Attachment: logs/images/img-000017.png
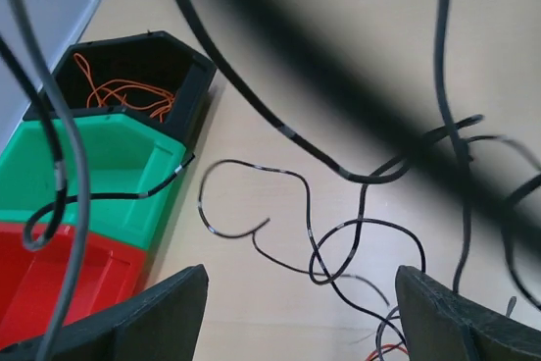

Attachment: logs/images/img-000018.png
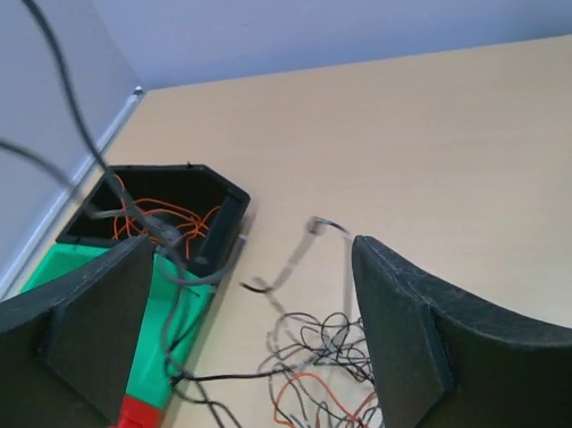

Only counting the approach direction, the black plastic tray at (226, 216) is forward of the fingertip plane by 20.7 centimetres.
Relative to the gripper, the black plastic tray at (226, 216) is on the left.
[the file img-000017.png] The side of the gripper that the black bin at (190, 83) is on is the left.
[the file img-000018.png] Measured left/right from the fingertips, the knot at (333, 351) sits 6.2 centimetres right.
